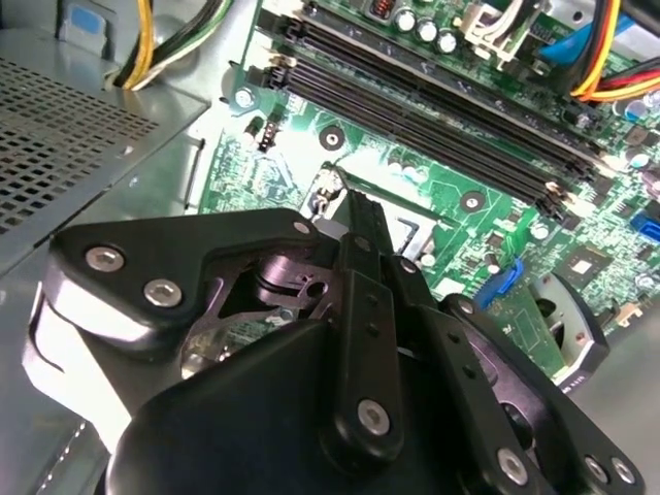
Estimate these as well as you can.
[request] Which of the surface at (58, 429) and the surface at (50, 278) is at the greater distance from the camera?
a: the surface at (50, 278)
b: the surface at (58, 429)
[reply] b
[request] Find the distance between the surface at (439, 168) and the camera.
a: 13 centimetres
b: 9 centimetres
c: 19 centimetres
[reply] c
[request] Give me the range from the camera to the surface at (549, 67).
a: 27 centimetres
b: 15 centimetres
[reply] b
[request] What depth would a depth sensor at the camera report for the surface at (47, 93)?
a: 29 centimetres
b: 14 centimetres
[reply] b
